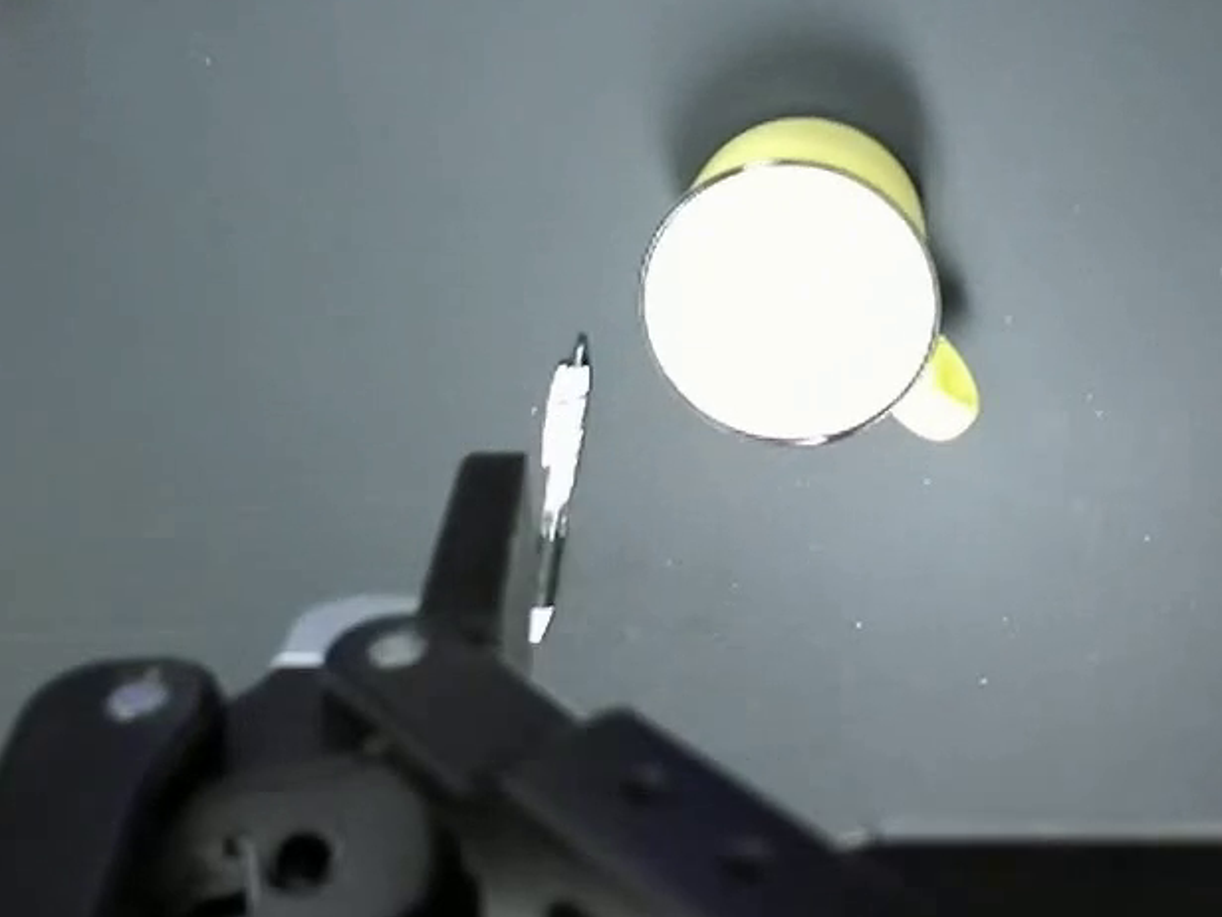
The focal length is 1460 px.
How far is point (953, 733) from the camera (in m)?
0.61
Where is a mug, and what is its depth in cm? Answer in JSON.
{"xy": [804, 348], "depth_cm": 46.4}
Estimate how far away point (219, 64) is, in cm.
55.0
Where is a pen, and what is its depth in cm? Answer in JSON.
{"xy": [566, 393], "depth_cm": 57.5}
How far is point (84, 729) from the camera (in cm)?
10.3
